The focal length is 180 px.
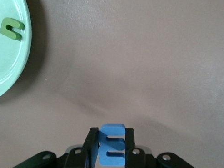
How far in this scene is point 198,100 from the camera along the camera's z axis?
20.9 centimetres

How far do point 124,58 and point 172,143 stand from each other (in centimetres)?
12.6

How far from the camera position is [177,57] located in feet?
0.666

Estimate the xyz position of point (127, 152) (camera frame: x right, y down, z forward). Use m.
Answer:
(0.011, 0.048, 0.123)

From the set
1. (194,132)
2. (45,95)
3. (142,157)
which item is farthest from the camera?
(45,95)

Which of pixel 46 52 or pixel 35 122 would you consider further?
pixel 35 122

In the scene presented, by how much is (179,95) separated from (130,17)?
11.0 centimetres

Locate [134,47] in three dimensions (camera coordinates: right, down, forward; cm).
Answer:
(2.7, -4.4, 20.9)

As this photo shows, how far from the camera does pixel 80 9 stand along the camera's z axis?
0.691 feet

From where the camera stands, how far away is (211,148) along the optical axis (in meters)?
0.218

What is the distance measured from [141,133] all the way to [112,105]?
0.053m

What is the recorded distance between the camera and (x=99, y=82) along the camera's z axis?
0.225 meters

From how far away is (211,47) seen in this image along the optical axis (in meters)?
0.194

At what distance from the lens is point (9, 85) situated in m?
0.217

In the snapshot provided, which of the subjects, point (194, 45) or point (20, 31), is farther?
point (20, 31)

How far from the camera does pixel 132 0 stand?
7.82 inches

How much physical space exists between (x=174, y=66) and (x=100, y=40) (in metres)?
0.095
